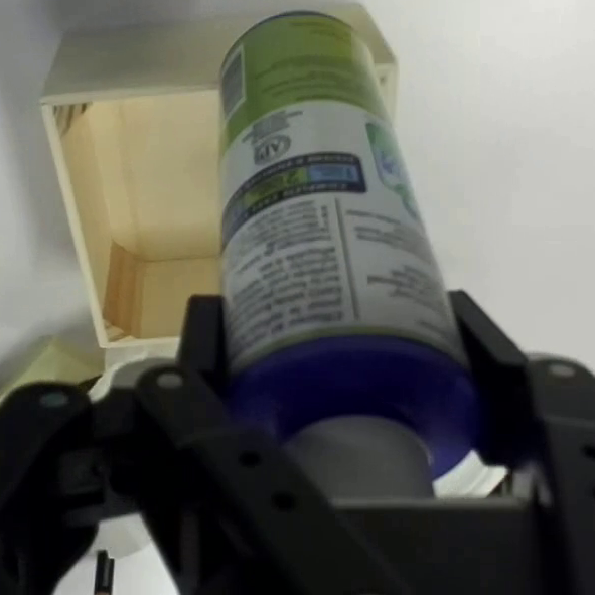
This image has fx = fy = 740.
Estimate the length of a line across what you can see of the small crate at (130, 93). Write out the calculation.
Real size: about 14.4 cm
Edges: (105, 347), (156, 28)
Apparent size = sqrt((156 - 105)^2 + (347 - 28)^2) = 323 px
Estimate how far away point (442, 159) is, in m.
0.356
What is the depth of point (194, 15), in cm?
30.8
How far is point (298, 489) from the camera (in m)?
0.089
